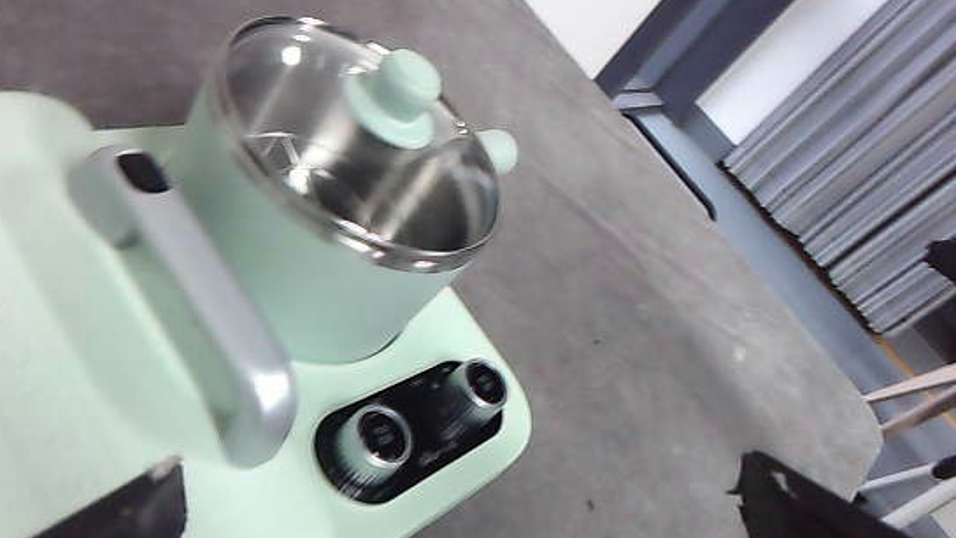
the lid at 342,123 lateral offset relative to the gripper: 6.0 cm left.
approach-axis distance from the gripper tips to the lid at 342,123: 29.0 cm.
